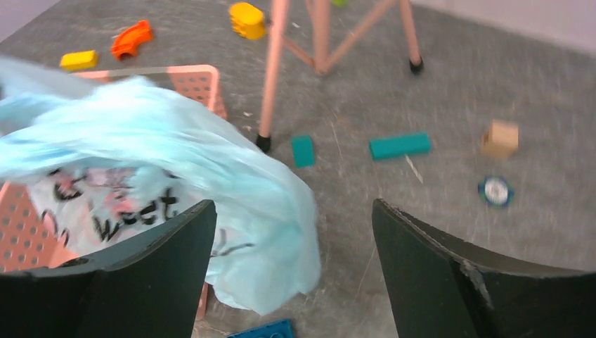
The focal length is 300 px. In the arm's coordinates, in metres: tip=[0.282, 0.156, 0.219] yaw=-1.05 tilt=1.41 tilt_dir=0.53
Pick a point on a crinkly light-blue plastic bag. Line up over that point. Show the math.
Crinkly light-blue plastic bag: at (133, 129)
Spot straight below the gripper: (304, 281)
Gap right in the image ~ -0.087 m
Gap up in the image ~ 0.041 m
Image right, in the arm's axes = (cos(yaw), sin(yaw)) = (cos(-1.05), sin(-1.05)) = (0.498, -0.867)
Image up, in the arm's axes = (-sin(yaw), cos(yaw)) = (0.867, 0.498)
Move = gap right * image right + gap up * image up = -0.087 * (0.498, -0.867) + 0.041 * (0.867, 0.498) = (-0.008, 0.096) m
Goal = tip + move = (0.282, 0.156) + (-0.008, 0.096) = (0.274, 0.252) m
Length of the move = sqrt((-0.008)**2 + 0.096**2) = 0.096 m
Already lined up (within 0.02 m)? 0.096 >= 0.02, so no
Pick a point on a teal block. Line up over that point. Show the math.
Teal block: at (412, 144)
Spot straight below the gripper: (304, 281)
Gap right in the image ~ 0.141 m
Gap up in the image ~ 0.162 m
Image right, in the arm's axes = (cos(yaw), sin(yaw)) = (cos(-1.05), sin(-1.05)) = (0.498, -0.867)
Image up, in the arm's axes = (-sin(yaw), cos(yaw)) = (0.867, 0.498)
Move = gap right * image right + gap up * image up = 0.141 * (0.498, -0.867) + 0.162 * (0.867, 0.498) = (0.211, -0.042) m
Goal = tip + move = (0.282, 0.156) + (0.211, -0.042) = (0.493, 0.114) m
Length of the move = sqrt(0.211**2 + (-0.042)**2) = 0.215 m
Already lined up (within 0.02 m)? 0.215 >= 0.02, so no
